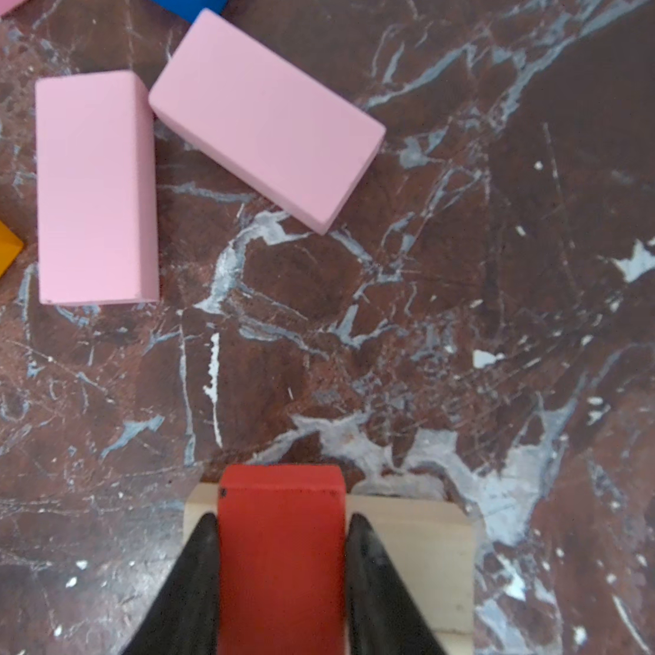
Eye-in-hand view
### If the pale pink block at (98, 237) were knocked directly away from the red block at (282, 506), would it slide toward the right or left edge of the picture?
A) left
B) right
A

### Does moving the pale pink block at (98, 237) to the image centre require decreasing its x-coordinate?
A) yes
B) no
B

